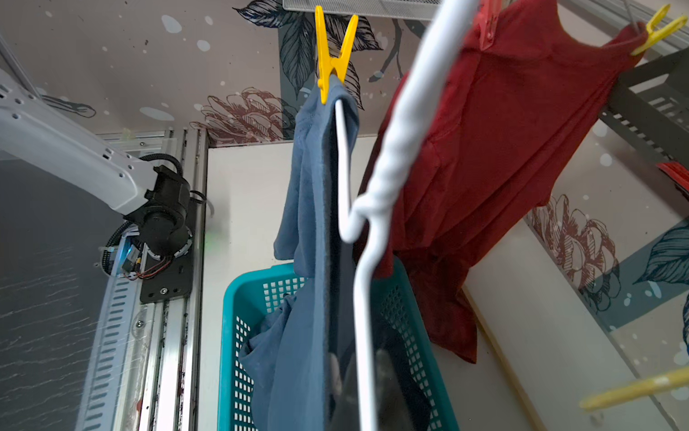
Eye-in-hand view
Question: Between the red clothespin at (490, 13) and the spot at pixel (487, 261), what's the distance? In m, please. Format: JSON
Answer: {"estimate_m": 0.514}

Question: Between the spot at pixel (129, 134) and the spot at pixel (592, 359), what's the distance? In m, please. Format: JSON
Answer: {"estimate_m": 1.059}

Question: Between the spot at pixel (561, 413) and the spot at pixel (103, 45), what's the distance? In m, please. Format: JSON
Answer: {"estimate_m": 1.015}

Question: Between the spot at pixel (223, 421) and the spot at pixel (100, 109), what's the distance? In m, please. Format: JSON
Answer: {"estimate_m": 0.676}

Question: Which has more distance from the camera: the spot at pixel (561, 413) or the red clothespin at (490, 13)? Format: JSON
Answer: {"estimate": "spot at pixel (561, 413)"}

